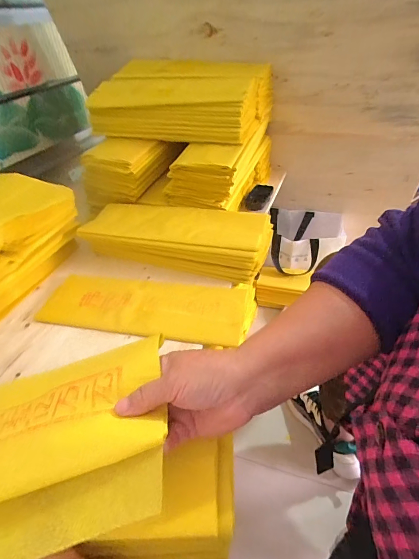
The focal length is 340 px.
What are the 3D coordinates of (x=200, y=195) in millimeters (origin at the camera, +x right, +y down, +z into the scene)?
(-18, -176, 713)

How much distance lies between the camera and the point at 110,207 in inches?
29.78

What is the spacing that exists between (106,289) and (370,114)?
760mm

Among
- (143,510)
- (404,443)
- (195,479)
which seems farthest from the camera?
(195,479)

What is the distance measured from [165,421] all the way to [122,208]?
0.56 meters

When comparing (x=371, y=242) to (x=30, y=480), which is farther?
(x=371, y=242)

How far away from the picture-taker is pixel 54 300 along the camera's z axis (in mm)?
628

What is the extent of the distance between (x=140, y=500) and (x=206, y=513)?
0.08m

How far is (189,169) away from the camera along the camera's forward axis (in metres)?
0.67

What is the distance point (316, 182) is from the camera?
41.67 inches

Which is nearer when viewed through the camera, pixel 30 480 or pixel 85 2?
pixel 30 480

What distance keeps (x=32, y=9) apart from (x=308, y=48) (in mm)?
774

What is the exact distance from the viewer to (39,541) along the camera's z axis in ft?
0.74

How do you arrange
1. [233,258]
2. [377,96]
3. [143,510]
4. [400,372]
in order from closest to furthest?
[143,510] → [400,372] → [233,258] → [377,96]

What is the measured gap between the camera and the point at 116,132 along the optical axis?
2.598 feet

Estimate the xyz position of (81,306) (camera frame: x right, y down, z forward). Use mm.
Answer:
(-231, 48, 611)

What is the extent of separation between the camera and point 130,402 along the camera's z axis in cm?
27.7

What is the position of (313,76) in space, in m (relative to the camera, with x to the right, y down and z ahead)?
(0.248, -0.483, 0.808)

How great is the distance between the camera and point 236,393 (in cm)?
26.7

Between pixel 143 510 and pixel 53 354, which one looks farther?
pixel 53 354

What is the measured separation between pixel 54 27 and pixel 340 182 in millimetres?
925

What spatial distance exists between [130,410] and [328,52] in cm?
84.8

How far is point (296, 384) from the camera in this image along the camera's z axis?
0.28 m
